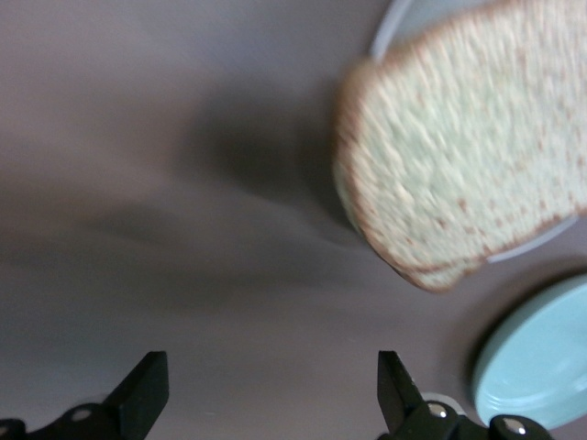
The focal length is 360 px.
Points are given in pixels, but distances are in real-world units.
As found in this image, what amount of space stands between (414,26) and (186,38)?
0.115m

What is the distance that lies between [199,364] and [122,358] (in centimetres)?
5.4

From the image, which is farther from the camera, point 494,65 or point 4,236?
point 4,236

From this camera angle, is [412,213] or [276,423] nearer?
[412,213]

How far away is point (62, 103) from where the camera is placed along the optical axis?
0.565ft

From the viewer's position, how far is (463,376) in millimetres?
350

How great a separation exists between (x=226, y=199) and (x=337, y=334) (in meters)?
0.145

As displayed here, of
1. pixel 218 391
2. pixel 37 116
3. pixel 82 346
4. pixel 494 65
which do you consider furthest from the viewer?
pixel 218 391

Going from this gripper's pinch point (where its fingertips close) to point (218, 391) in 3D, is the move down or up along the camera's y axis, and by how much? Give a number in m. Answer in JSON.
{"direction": "down", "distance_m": 0.072}

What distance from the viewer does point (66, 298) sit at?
0.218m

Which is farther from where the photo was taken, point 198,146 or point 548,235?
point 548,235

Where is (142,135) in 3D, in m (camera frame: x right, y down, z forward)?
(-0.081, -0.047, 0.187)

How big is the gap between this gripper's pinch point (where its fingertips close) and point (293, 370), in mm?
140

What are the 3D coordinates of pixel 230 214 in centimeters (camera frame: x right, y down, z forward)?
(-4.0, -0.6, 21.8)

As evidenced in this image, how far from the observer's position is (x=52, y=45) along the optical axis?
0.530ft

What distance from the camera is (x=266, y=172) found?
211 mm

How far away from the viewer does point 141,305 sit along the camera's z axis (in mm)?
233

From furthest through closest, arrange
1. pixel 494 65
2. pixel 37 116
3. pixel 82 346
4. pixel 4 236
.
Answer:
pixel 82 346 > pixel 4 236 > pixel 37 116 > pixel 494 65

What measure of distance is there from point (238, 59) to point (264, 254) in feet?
0.388

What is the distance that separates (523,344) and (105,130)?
379mm

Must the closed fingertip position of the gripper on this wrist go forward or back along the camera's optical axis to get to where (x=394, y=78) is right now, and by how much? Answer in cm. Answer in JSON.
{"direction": "back", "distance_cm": 2.6}

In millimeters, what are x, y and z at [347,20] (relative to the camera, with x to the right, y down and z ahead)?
(26, -106, 184)

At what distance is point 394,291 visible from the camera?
0.277m

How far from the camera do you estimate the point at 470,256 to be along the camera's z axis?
7.54 inches

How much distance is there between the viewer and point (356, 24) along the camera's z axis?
18.6 centimetres

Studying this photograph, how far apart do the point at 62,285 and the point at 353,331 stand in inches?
8.16

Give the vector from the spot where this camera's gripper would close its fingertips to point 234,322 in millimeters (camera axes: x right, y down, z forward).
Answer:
(-34, 9, 91)
